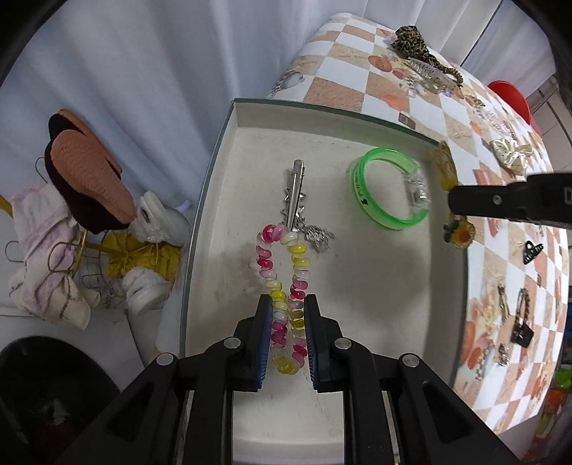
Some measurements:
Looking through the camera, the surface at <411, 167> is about 17.9 centimeters away.
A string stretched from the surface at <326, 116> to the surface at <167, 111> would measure 38.6 centimeters.
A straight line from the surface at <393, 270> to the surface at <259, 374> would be 14.1 centimeters long.
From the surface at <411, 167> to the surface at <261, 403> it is 24.4 centimeters.
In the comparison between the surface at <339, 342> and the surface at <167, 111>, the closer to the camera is the surface at <339, 342>.
